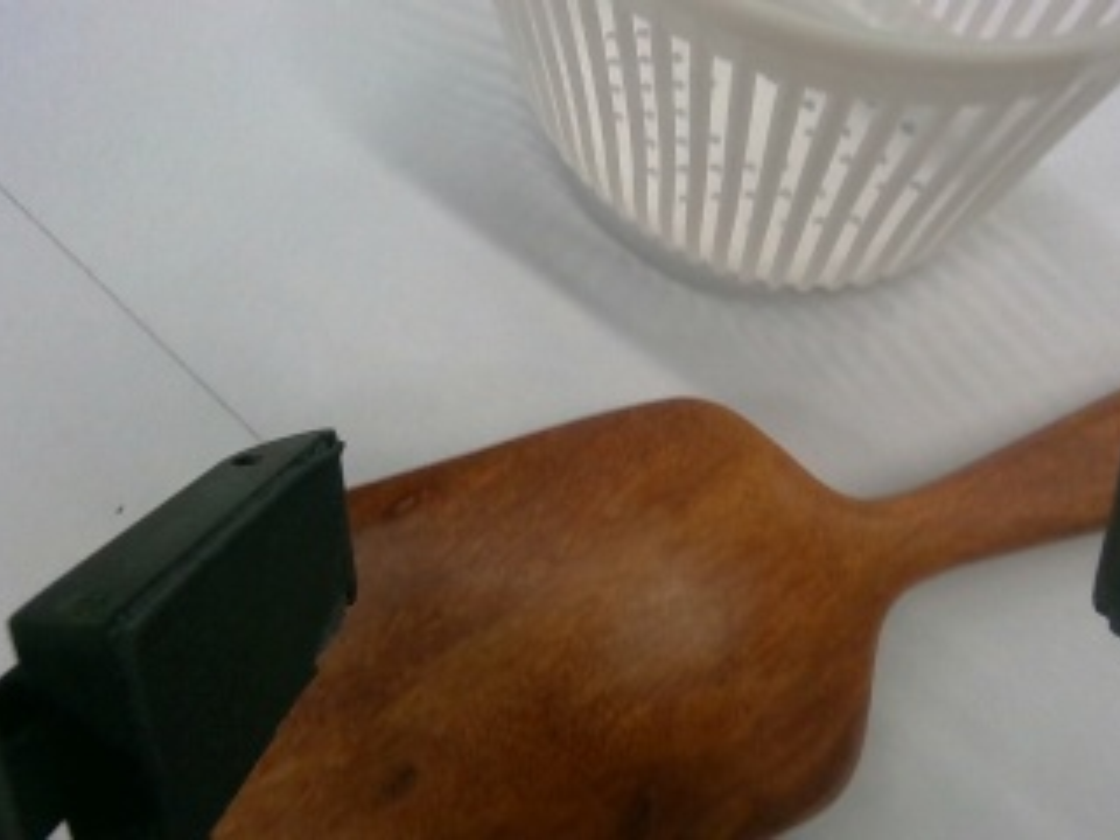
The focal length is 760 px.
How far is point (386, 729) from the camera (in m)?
0.12
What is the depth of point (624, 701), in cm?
12.7
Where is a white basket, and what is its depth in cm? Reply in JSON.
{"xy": [792, 134], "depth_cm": 11.8}
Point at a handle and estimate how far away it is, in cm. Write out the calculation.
Location: (1030, 498)
Edges: (1059, 422), (1093, 525)
Size in the image = sqrt((1093 - 1059)^2 + (525 - 422)^2) = 108 px
Real size: about 2.2 cm
Distance = focal length * real size / size in the image = 760 * 2.2 / 108 = 15.5 cm
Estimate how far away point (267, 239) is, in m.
0.20
